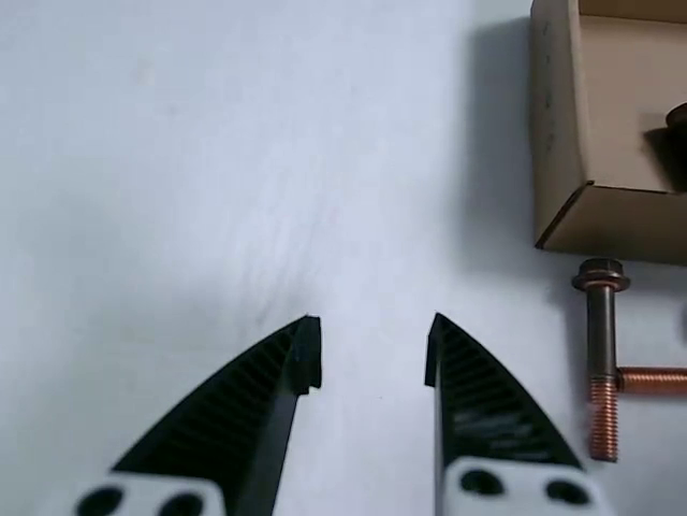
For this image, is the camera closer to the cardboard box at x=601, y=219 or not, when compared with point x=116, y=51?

yes

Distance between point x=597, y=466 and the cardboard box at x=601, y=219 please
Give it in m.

0.093m

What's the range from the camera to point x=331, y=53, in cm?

28.3cm

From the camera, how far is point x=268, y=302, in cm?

21.1cm

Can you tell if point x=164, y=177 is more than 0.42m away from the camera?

no

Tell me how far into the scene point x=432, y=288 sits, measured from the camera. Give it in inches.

8.4in

